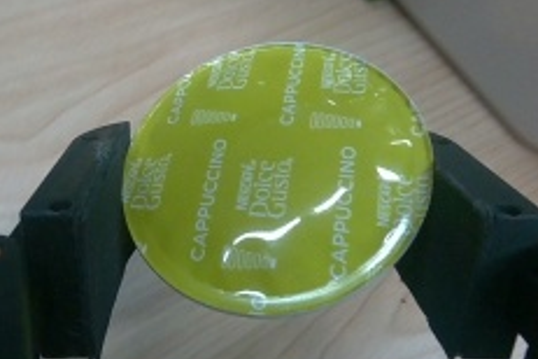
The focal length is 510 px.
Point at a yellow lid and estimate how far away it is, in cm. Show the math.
Pixel: (278, 176)
Edges: (124, 178), (429, 178)
Size in the image = 429 - 124 = 305 px
Actual size ≈ 5.2 cm
Depth = focal length * actual size / size in the image = 510 * 5.2 / 305 = 8.7 cm
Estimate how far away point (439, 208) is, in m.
0.08
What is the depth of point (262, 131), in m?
0.09
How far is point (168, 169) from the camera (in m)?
0.09
